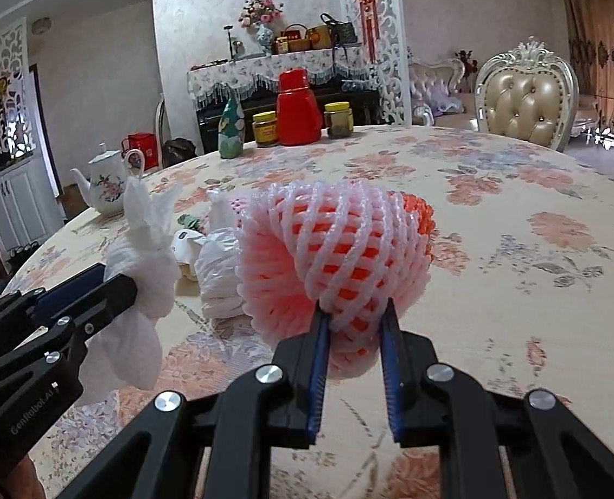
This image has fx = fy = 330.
lens-to-surface at (273, 486) distance ... 7 inches
the surface at (576, 286) camera depth ... 10 inches
the surface at (391, 93)-the surface at (537, 233) closer to camera ... The surface at (537, 233)
the surface at (511, 103) or the surface at (196, 381) farther away ... The surface at (511, 103)
estimated 3D distance, the surface at (511, 103) to the surface at (196, 381) ... 58 inches
camera range to the surface at (525, 77) ... 41 inches
